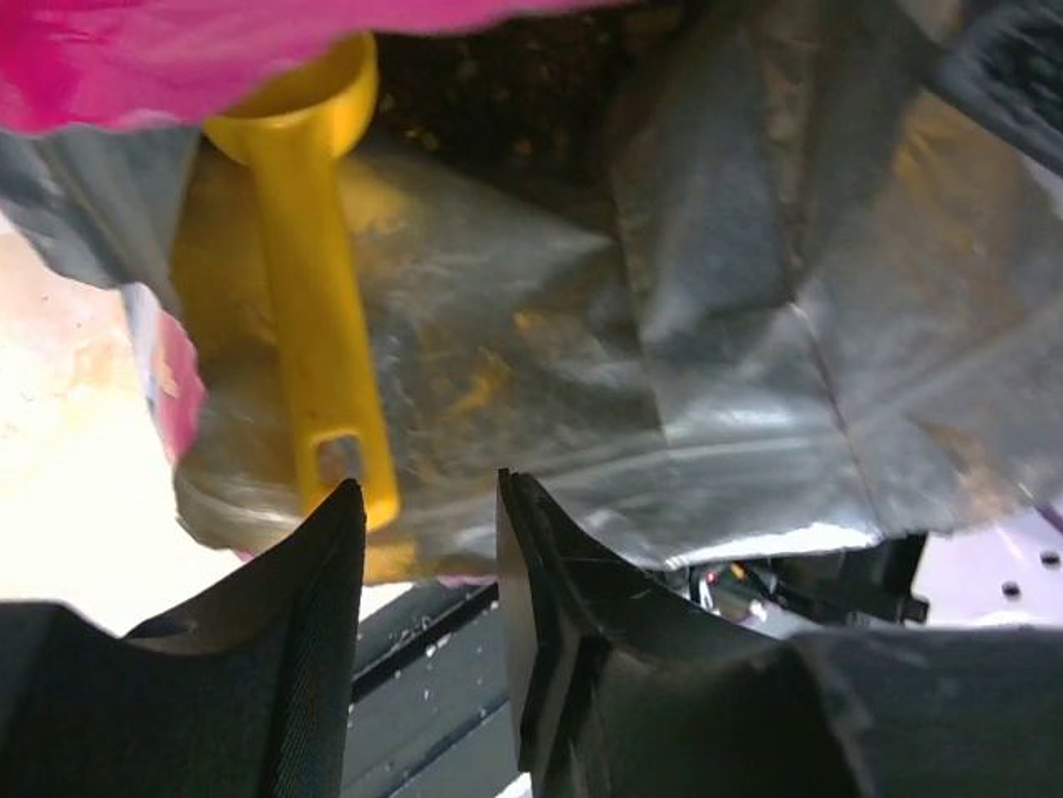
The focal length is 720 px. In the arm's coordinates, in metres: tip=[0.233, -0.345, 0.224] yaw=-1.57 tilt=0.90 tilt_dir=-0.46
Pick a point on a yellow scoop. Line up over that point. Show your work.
Yellow scoop: pixel (296, 123)
Spot straight below the gripper: (382, 470)
Error right in the image ≈ -0.008 m
Error up in the image ≈ 0.088 m
Image right, in the arm's axes = (cos(yaw), sin(yaw)) = (cos(-1.57), sin(-1.57)) = (0.001, -1.000)
Image up, in the arm's axes = (-sin(yaw), cos(yaw)) = (1.000, 0.001)
Move = error right × image right + error up × image up = -0.008 × (0.001, -1.000) + 0.088 × (1.000, 0.001) = (0.088, 0.008) m
Goal = tip + move = (0.233, -0.345) + (0.088, 0.008) = (0.321, -0.337) m
Distance to move = √(0.088² + 0.008²) = 0.088 m
Lined up already (within 0.02 m)? 0.088 ≥ 0.02, so no
